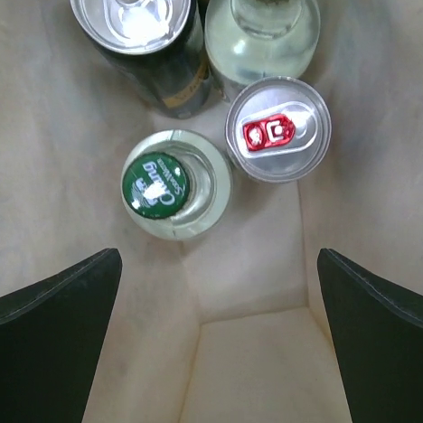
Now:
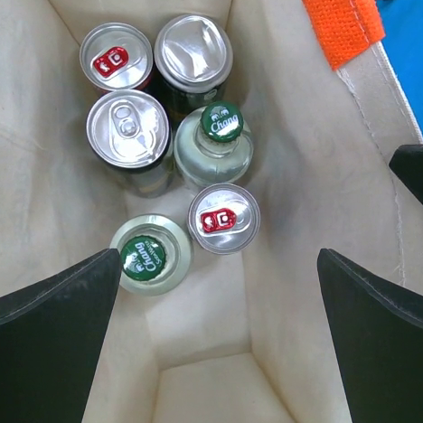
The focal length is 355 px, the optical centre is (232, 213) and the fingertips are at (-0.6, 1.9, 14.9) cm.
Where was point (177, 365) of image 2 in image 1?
[220, 319]
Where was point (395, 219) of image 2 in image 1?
out of view
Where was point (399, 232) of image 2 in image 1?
out of view
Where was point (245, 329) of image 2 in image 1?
[301, 280]
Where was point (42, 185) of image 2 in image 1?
[10, 87]
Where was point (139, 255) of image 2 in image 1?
[149, 181]
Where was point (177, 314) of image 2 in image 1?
[220, 260]
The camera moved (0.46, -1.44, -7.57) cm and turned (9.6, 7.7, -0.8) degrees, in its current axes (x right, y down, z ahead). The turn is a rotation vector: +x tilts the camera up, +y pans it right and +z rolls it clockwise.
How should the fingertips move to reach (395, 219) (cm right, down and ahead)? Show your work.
Same point in image 1: out of view, so can't triangulate
Estimated depth: about 16.8 cm
Right of the camera = (x - centre x) * depth / focal length = (395 - 232) * 16.8 / 355 = 7.7 cm
Down from the camera = (y - centre y) * depth / focal length = (219 - 213) * 16.8 / 355 = 0.3 cm
Offset = (right, down, depth) - fingertips = (7.7, 0.3, 16.8) - (-0.6, 1.9, 14.9) = (8.3, -1.6, 1.9) cm
If I closed now, would that point be between the fingertips? no
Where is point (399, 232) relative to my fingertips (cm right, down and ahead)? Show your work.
Same point in image 1: out of view, so can't triangulate
Estimated depth: about 16.7 cm
Right of the camera = (x - centre x) * depth / focal length = (399 - 232) * 16.7 / 355 = 7.9 cm
Down from the camera = (y - centre y) * depth / focal length = (232 - 213) * 16.7 / 355 = 0.9 cm
Offset = (right, down, depth) - fingertips = (7.9, 0.9, 16.7) - (-0.6, 1.9, 14.9) = (8.5, -1.0, 1.8) cm
If I closed now, would that point be between the fingertips? no
